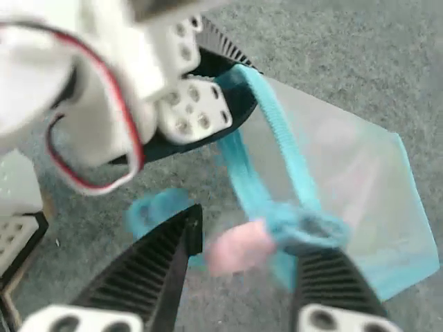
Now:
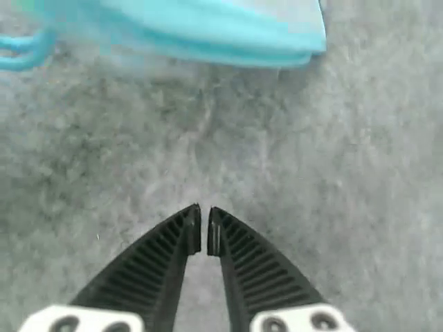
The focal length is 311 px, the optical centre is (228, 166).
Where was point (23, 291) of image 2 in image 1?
hidden
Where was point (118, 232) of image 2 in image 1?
hidden
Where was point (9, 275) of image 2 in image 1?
hidden
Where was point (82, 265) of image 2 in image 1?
hidden
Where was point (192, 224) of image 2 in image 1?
on the gripper
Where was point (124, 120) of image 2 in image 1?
[208, 173]
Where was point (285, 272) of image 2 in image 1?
on the gripper
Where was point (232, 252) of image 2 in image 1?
on the gripper
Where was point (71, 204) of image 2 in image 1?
hidden
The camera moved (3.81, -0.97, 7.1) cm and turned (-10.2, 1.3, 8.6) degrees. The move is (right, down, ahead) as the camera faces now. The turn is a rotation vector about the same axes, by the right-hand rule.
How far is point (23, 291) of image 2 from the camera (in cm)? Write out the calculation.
Same point in image 1: hidden, so can't triangulate
Estimated depth: about 18.3 cm
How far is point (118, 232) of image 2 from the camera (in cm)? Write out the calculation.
Same point in image 1: hidden, so can't triangulate
Estimated depth: about 19.2 cm
